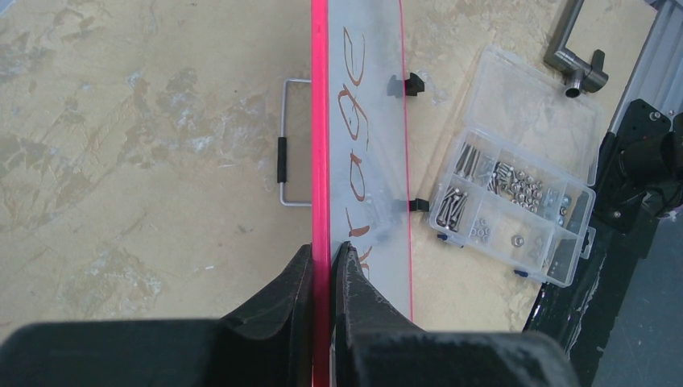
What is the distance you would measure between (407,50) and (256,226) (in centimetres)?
29.8

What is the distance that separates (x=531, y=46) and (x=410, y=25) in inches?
7.31

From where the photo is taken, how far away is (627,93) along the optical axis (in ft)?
1.70

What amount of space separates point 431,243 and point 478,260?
6.8 cm

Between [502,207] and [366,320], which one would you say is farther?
[502,207]

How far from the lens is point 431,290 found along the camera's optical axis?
0.42 meters

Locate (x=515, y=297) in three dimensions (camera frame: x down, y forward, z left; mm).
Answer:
(130, 446, -218)

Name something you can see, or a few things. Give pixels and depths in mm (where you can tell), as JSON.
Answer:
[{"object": "box", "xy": [515, 202], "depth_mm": 451}, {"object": "whiteboard", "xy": [371, 161]}, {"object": "wire handle", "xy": [282, 161]}]

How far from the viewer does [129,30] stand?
1.272 feet

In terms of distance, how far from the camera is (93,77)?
1.230 feet

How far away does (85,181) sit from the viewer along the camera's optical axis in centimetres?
36.2

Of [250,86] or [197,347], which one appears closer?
[197,347]

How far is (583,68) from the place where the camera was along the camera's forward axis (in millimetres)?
476

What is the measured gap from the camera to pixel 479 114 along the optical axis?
46.5 cm

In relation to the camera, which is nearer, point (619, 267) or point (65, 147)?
point (65, 147)

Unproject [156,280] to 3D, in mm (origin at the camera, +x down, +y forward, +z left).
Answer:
(90, 365, 203)

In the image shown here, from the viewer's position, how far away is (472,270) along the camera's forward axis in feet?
1.44

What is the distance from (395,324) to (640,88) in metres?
0.66
